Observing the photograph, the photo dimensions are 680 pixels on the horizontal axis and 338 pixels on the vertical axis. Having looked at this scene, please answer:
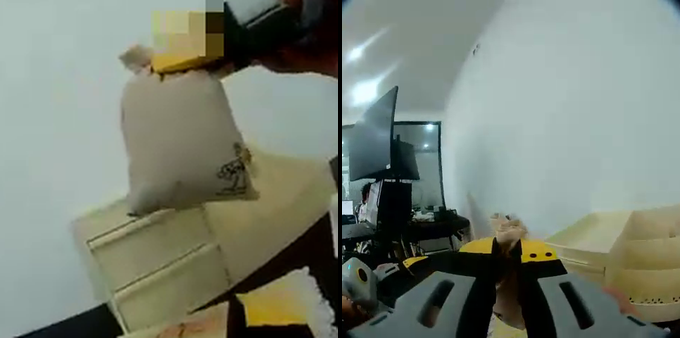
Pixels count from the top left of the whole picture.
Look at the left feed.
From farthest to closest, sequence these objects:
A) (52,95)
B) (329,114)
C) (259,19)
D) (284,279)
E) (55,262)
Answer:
(329,114), (52,95), (55,262), (284,279), (259,19)

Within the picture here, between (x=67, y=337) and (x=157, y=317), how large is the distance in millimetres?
150

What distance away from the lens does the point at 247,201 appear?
0.372 metres

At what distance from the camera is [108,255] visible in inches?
12.18

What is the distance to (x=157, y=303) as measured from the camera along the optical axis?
1.046 ft

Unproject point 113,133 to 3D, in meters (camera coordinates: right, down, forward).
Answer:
(-0.096, -0.062, 0.555)

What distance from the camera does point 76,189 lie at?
0.516m

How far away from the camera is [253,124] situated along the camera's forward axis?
0.658 meters

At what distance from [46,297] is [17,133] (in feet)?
0.930

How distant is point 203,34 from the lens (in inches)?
7.67

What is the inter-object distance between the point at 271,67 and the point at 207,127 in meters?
0.082

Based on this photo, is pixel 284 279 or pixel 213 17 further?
pixel 284 279

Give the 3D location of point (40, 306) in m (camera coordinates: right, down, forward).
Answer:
(-0.194, 0.228, 0.460)

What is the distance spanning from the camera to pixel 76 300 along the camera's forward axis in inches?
18.95

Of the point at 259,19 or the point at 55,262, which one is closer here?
the point at 259,19

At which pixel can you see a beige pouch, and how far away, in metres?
(180, 145), 0.197 metres

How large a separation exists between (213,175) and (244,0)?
0.108 metres

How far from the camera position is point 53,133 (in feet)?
1.706
